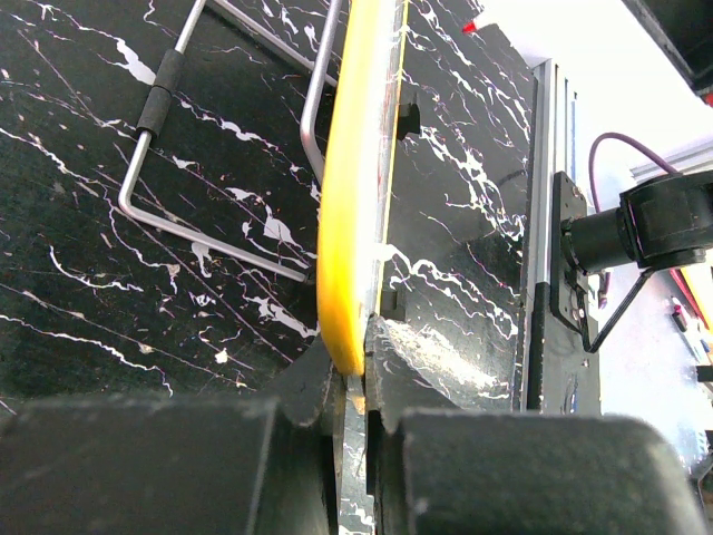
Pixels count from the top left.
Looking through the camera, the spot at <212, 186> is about 23.5 centimetres away.
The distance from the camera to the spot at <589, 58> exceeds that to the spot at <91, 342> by 45.2 centimetres.
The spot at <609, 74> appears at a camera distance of 65.3 centimetres.
